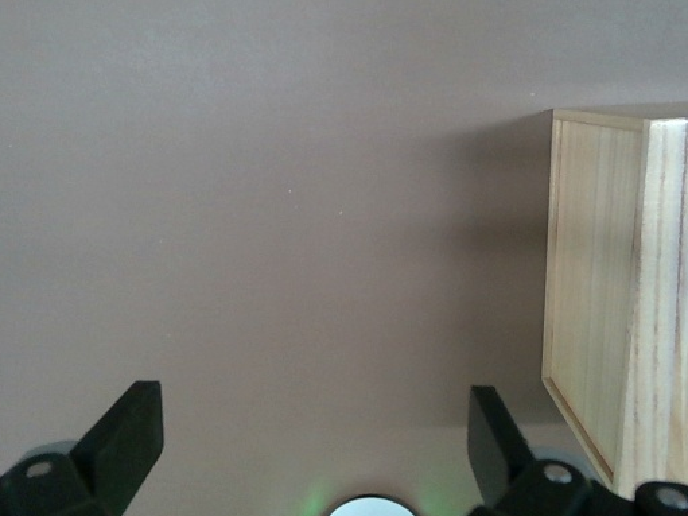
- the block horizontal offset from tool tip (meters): 0.271 right
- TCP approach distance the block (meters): 0.264
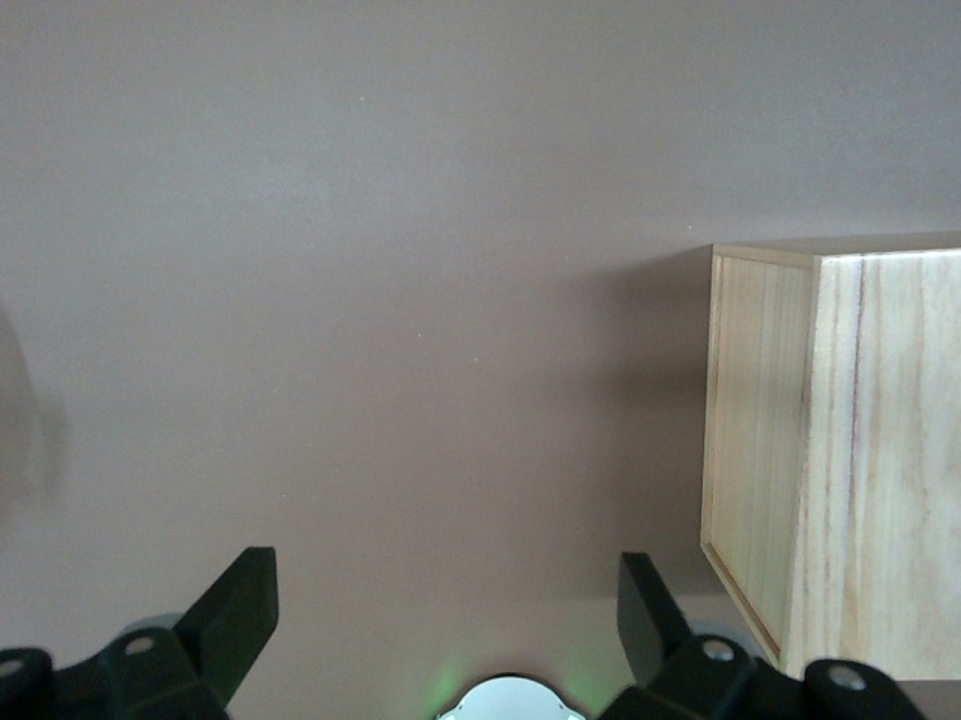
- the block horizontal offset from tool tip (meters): 0.271 right
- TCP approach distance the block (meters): 0.264
